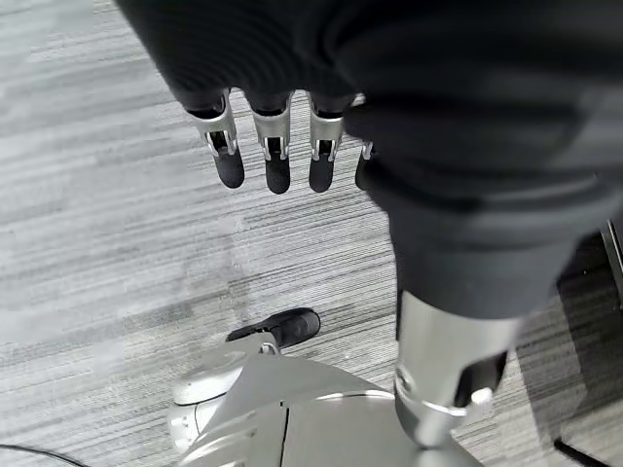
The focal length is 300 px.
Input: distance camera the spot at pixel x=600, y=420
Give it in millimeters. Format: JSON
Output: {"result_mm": 653}
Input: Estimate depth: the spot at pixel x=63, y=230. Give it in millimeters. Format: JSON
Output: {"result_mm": 562}
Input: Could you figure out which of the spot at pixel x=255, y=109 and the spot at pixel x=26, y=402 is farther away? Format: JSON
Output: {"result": "spot at pixel x=26, y=402"}
